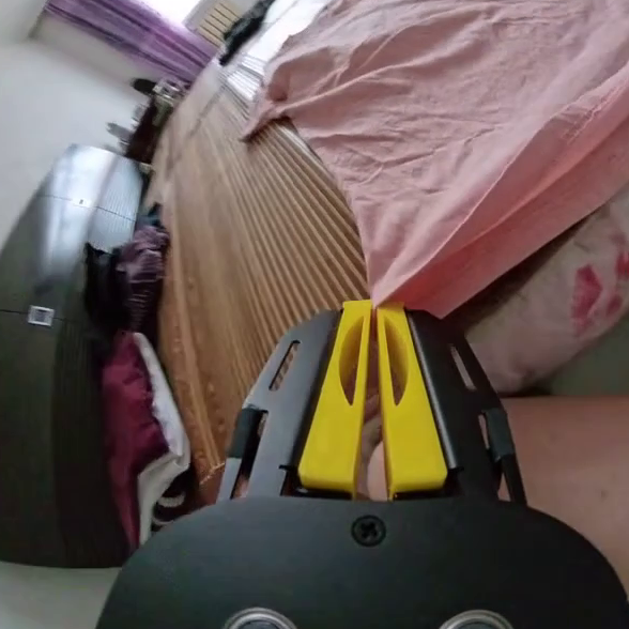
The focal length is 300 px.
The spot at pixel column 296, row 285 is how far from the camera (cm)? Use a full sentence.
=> Relative to the camera, the spot at pixel column 296, row 285 sits at a depth of 41.8 centimetres.
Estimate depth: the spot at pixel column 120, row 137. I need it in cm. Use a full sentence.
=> The spot at pixel column 120, row 137 has a depth from the camera of 238.6 centimetres.
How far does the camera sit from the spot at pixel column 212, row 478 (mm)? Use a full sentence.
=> Seen from the camera, the spot at pixel column 212, row 478 lies at a depth of 512 millimetres.
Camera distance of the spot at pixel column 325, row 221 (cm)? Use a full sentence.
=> The z-distance from the camera to the spot at pixel column 325, row 221 is 39.9 centimetres.
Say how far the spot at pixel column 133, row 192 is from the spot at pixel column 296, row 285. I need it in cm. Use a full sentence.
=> The straight-line distance between the spot at pixel column 133, row 192 and the spot at pixel column 296, row 285 is 224.7 centimetres.
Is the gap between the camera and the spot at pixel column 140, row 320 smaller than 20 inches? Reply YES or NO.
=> NO
